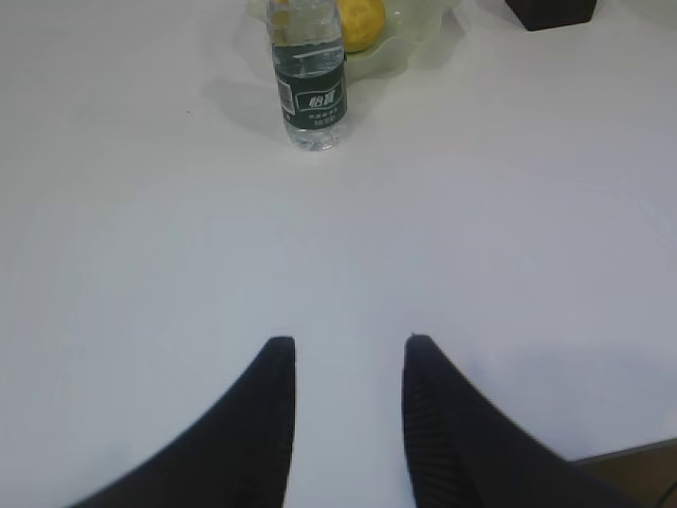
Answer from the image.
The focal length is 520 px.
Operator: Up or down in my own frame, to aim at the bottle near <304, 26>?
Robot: Up.
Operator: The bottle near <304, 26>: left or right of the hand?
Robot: Left.
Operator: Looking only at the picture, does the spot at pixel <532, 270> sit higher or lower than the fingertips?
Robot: Higher.
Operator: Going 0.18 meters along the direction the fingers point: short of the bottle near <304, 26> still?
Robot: Yes.
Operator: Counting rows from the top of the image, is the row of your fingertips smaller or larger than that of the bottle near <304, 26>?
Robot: Larger.
